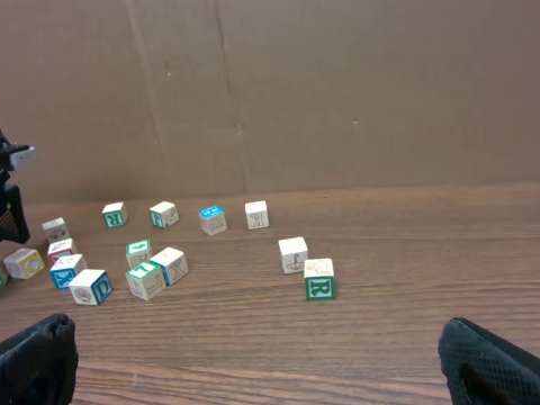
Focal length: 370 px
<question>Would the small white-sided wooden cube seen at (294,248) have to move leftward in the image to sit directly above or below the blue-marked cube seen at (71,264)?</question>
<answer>yes</answer>
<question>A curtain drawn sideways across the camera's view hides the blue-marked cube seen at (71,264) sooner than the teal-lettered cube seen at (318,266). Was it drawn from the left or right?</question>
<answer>left</answer>
